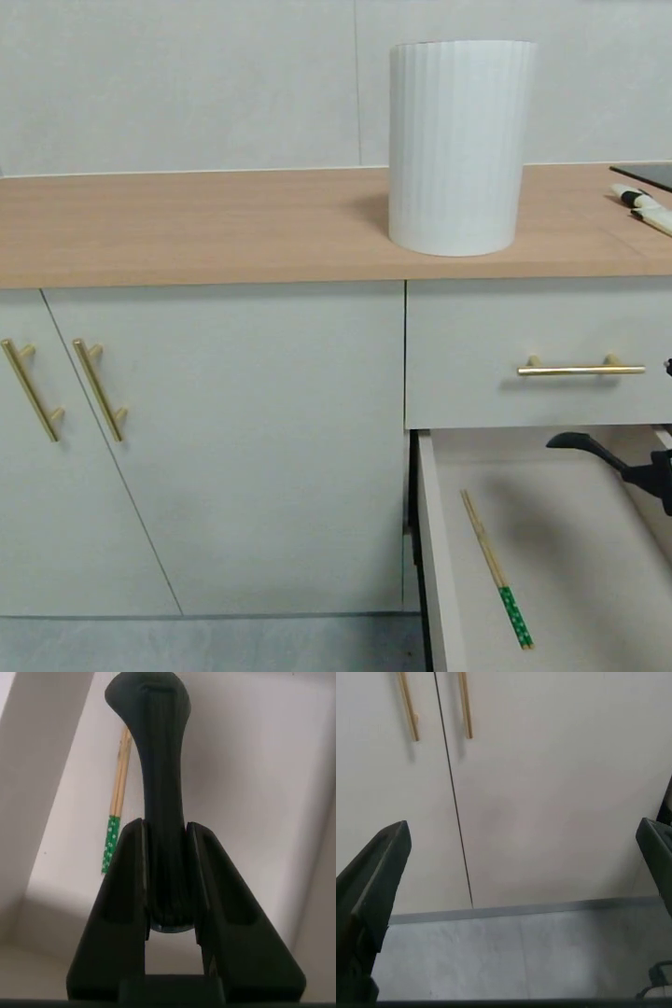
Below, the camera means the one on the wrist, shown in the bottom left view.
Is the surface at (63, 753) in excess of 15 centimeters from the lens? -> yes
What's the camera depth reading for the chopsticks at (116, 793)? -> 38 centimeters
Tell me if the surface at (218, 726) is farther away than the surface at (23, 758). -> yes
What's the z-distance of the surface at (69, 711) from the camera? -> 36 centimeters
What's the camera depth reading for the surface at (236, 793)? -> 37 centimeters
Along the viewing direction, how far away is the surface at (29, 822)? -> 34 centimeters
